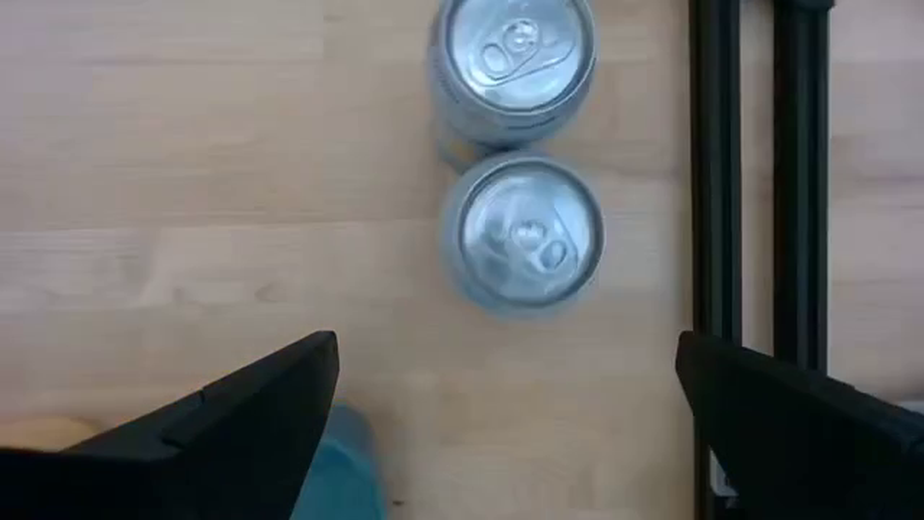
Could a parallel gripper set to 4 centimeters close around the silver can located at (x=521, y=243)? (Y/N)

N

